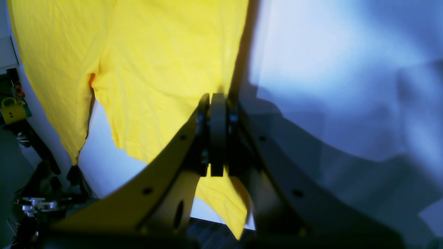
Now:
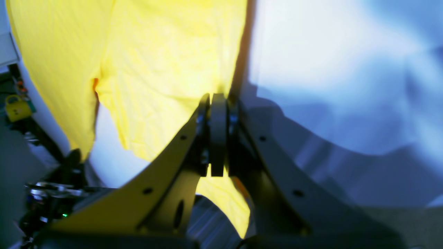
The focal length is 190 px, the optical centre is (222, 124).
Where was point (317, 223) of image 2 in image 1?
on the gripper
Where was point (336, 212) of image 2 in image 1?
on the gripper
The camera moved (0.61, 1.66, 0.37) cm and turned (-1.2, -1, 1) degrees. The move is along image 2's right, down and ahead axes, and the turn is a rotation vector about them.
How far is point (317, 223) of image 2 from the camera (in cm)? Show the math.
In image 1: it moves with the camera, so can't triangulate
Depth ≈ 4.8 cm
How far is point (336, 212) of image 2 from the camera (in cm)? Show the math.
In image 1: it moves with the camera, so can't triangulate
Depth ≈ 5.2 cm
